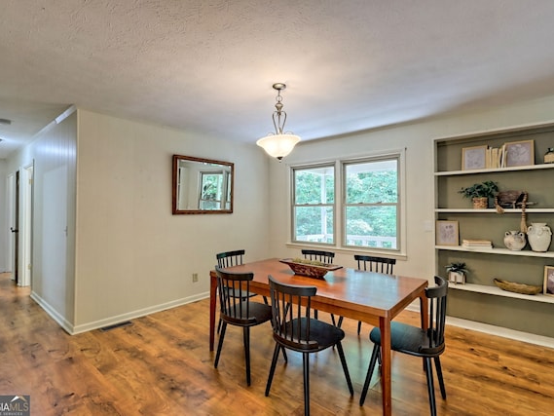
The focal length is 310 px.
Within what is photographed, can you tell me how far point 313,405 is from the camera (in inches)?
82.4

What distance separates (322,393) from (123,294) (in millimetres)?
2586

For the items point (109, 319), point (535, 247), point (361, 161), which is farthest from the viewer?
point (361, 161)

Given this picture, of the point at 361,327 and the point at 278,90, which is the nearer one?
the point at 278,90

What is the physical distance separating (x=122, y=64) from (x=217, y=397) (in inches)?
99.4

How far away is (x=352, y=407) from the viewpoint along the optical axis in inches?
81.4

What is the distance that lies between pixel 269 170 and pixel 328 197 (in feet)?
4.18

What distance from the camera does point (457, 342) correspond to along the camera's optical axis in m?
3.03

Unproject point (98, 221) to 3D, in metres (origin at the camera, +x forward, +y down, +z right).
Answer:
(3.46, 0.15, -1.97)

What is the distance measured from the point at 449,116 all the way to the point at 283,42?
244 centimetres

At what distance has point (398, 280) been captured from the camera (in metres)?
2.52

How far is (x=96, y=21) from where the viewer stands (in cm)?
184

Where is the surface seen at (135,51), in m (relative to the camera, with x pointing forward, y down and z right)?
(2.16, -1.08, -0.97)

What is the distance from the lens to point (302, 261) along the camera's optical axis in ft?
9.22

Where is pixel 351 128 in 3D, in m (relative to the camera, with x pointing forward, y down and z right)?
(4.12, -1.06, 0.99)

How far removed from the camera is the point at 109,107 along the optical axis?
10.8ft

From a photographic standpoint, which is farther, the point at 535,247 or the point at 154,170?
the point at 154,170

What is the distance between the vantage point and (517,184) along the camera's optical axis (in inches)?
126

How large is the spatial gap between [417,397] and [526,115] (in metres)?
2.91

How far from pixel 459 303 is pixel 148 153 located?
4098 mm

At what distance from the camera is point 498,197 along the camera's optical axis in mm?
3250

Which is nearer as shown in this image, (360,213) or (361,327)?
(361,327)

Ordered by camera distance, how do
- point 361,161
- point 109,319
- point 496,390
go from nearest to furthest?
point 496,390, point 109,319, point 361,161
